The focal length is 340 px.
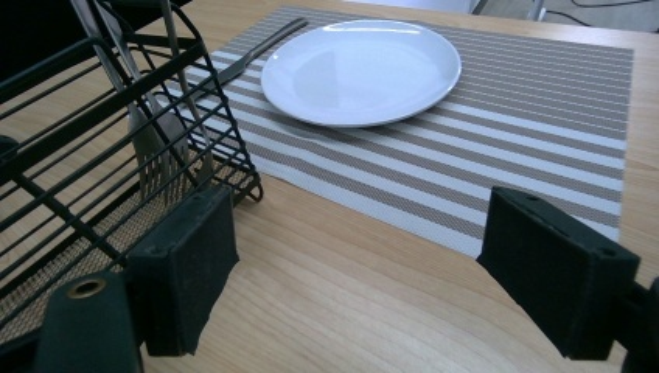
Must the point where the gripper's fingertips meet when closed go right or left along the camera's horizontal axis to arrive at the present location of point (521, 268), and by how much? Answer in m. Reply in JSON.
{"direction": "right", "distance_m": 0.039}

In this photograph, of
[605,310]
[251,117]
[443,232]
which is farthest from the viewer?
[251,117]

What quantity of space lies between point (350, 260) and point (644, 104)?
28.3 cm

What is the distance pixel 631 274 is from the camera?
0.064 metres

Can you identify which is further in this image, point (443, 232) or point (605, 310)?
point (443, 232)

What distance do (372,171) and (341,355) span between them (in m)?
0.137

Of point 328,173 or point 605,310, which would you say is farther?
point 328,173

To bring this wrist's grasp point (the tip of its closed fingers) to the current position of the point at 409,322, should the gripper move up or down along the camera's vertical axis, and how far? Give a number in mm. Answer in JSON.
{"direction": "down", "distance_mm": 71}

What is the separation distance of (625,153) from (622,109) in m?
0.055

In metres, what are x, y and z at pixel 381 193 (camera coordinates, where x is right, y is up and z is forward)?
(0.039, -0.006, 0.252)

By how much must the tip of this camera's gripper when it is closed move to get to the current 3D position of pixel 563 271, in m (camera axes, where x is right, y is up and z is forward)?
(0.040, -0.011, -0.042)

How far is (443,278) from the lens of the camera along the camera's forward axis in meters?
0.204

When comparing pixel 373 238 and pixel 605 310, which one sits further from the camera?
pixel 373 238

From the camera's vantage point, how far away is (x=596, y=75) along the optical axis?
31.4 centimetres

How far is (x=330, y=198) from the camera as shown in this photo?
255 millimetres

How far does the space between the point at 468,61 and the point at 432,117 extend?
10.2 centimetres

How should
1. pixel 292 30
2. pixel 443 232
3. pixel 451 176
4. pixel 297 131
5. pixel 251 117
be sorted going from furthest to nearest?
pixel 292 30, pixel 251 117, pixel 297 131, pixel 451 176, pixel 443 232

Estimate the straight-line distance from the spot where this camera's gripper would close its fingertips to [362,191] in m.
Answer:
0.145

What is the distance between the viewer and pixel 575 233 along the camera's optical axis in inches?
2.78

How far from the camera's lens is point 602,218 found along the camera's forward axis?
217 mm

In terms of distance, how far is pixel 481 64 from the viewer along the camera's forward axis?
348 mm

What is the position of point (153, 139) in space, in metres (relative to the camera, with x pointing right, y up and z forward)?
(-0.112, 0.030, 0.214)

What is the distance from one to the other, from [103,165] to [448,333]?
32.2 centimetres

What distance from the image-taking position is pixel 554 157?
25.6 cm

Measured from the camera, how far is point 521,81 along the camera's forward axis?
321mm

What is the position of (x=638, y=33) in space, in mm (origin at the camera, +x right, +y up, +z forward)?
(322, 159, 351)

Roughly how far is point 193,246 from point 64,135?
0.348 feet
